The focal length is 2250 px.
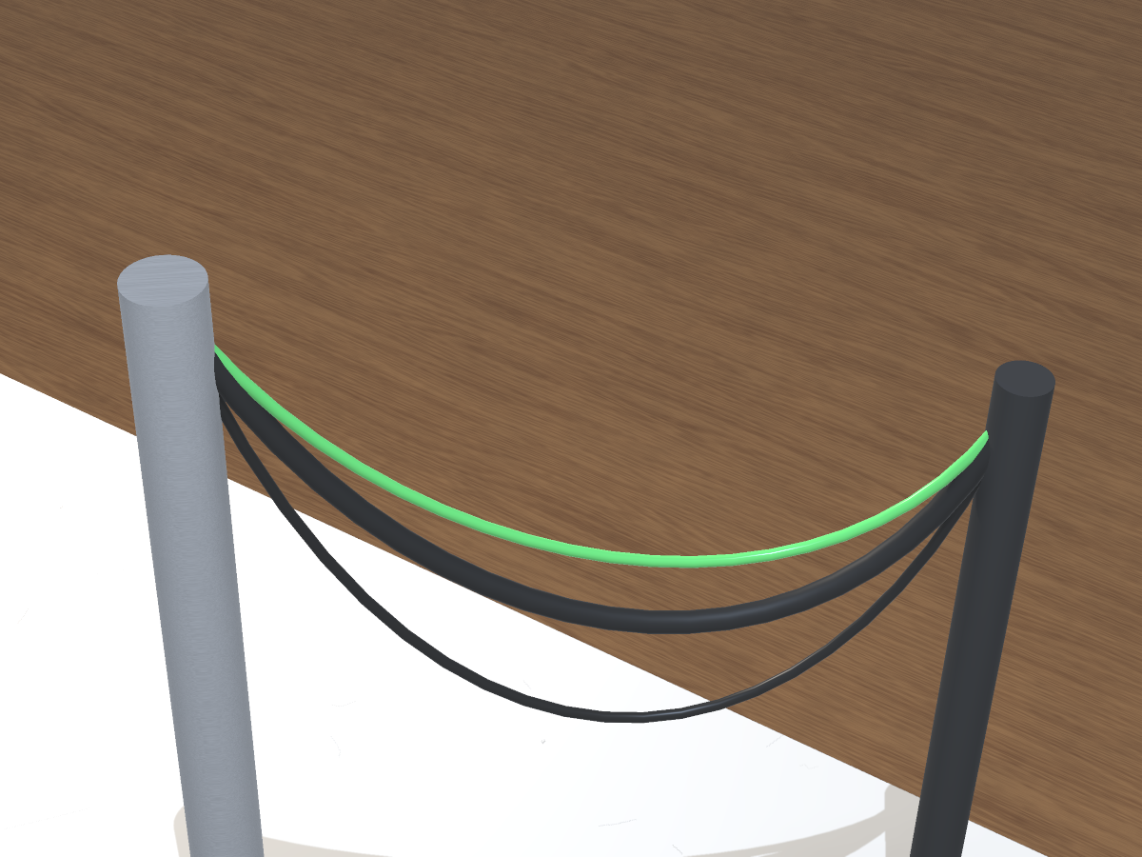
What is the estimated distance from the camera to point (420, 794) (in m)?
0.885

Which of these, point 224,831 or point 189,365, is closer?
point 189,365

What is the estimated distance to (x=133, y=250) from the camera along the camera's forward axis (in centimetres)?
267.6

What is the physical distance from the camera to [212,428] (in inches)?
23.98

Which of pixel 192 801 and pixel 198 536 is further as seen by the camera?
pixel 192 801

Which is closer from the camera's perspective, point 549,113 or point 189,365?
point 189,365

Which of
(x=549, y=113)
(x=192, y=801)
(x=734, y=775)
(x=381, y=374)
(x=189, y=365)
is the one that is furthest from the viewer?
(x=549, y=113)

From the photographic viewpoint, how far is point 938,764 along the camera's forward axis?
29.08 inches

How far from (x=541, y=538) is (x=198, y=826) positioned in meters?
0.149

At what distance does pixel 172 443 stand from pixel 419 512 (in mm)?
1717

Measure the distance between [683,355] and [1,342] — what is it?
0.769 metres

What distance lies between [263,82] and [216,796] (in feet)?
7.824

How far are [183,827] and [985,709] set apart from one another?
0.326m

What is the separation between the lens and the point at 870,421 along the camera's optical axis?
8.048 feet

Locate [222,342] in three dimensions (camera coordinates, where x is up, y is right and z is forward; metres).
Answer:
(0.097, -0.394, 2.539)

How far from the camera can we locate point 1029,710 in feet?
6.947

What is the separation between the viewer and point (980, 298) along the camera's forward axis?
103.86 inches

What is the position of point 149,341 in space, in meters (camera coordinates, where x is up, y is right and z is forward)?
(0.023, -0.109, 0.584)

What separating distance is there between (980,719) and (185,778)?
0.253 meters

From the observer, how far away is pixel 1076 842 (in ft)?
6.538

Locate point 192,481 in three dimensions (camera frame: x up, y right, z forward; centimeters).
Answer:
(-1.4, -10.3, 61.4)

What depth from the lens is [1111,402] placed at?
2489mm

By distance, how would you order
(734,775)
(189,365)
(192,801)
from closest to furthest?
(189,365), (192,801), (734,775)
